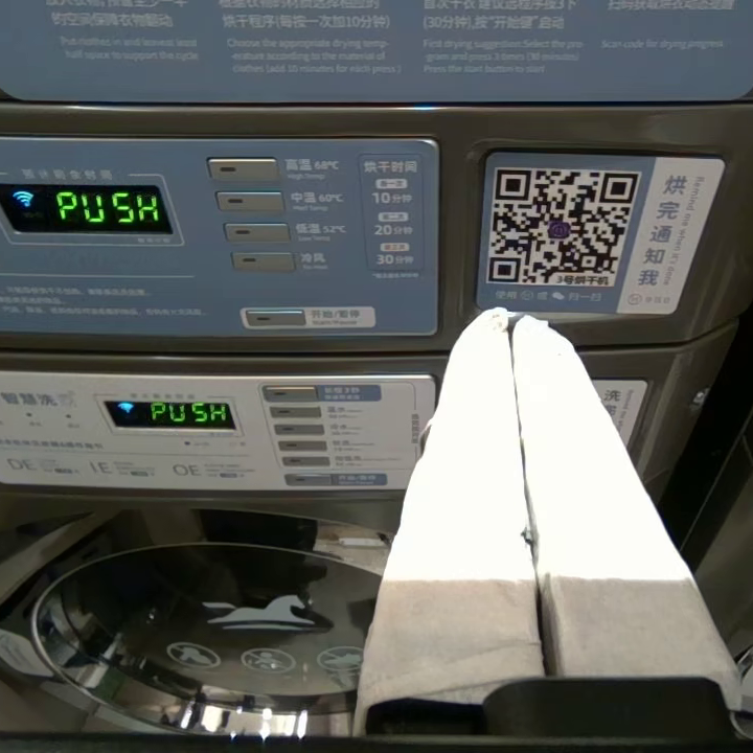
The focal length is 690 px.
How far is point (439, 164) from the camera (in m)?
0.28
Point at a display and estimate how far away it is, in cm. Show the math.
Pixel: (81, 208)
Endpoints: (1, 208), (166, 210)
Span in pixels = √((166 - 1)² + (210 - 208)²) = 165 px
Physical span ≈ 7.1 cm
Depth = focal length × physical span / span in pixels = 690 × 7.1 / 165 = 29.7 cm
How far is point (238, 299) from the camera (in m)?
0.32
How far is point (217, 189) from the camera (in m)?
0.28
